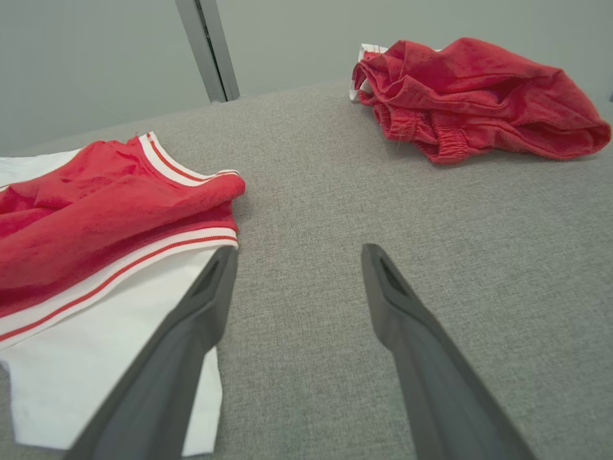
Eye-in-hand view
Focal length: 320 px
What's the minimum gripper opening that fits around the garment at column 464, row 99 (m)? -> roughly 0.077 meters
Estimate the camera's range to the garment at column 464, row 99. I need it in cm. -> About 21.3 centimeters from the camera.
